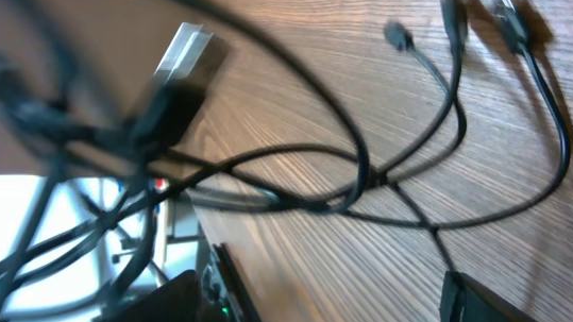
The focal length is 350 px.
**Is the small plug seen at (x=454, y=13) leftward or rightward of the gripper?**
Right

**Would the hand remain short of the small connector seen at (x=511, y=23) following a 43 mm forward move along its axis? Return a boolean.**
True

**What forward advance puts the fingertips level with the small plug seen at (x=454, y=13), in mm?**
128 mm

**Gripper-frame vertical error to the small plug seen at (x=454, y=13), in mm?**
Up: 67 mm

**In gripper terms, how much left/right and up/down until the tool tip points at the small connector seen at (x=511, y=23), in mm?**
Right: 85 mm, up: 63 mm

